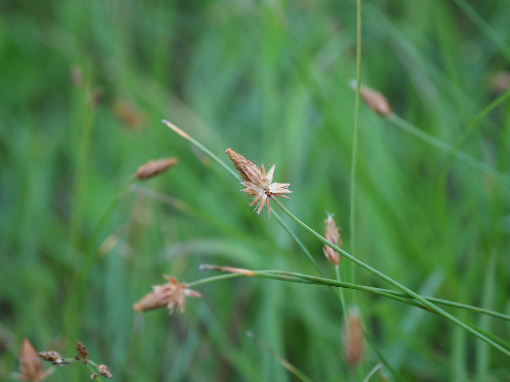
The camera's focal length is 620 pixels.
Before I go further, how long is the small brown bud at (353,338) (inches)? Reply in plain English. Estimated 0.4 inches.
Grasp planning: width of the dried flower head at (258,182) (inches)? Reply in plain English. The dried flower head at (258,182): about 0.3 inches.
How long is the pale straw-colored tip at (226,269) please (inches)? Reply in plain English. About 0.4 inches.
How far is the brown dried floret at (166,296) from where the picture was taken (inches)? Reply in plain English. About 5.0 inches from the camera.
How far off is the dried flower head at (258,182) from the brown dried floret at (166,296) (inches)? Reply in plain English. 1.3 inches
Give the true size of the brown dried floret at (166,296) along its longest axis. (Unit: inches) Reply in plain English. close to 0.5 inches
What's the z-distance of the dried flower head at (258,182) from the camera (inches)? Reply in plain English. 4.4 inches, roughly.
Along the viewing direction, how far away is the pale straw-colored tip at (226,269) (inches)? Reply in plain English. 4.9 inches from the camera.
